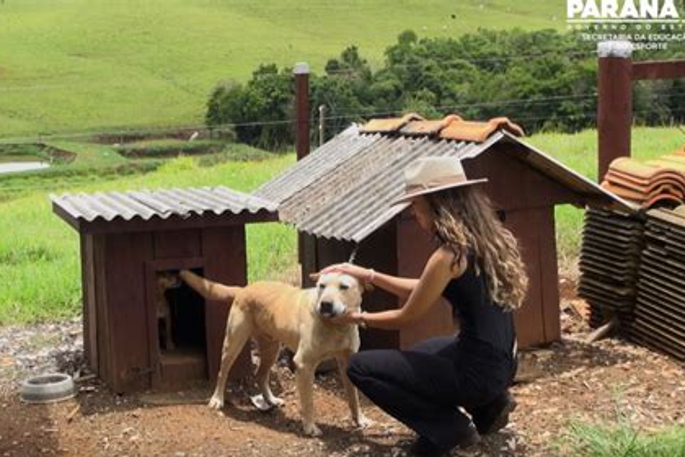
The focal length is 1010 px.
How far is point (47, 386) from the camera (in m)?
6.37
